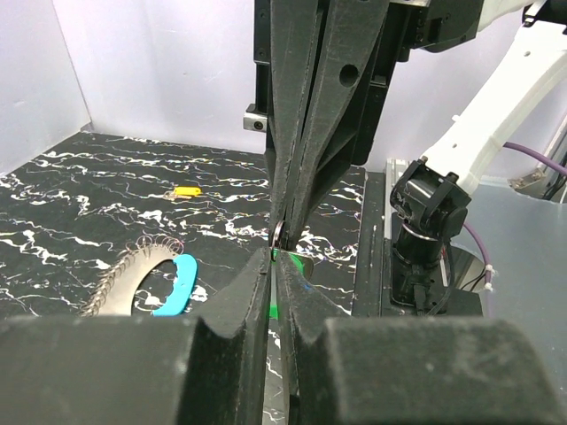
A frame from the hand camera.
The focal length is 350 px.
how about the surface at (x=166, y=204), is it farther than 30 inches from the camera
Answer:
No
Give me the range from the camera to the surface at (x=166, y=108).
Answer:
31.8 inches
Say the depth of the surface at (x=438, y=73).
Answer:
24.6 inches
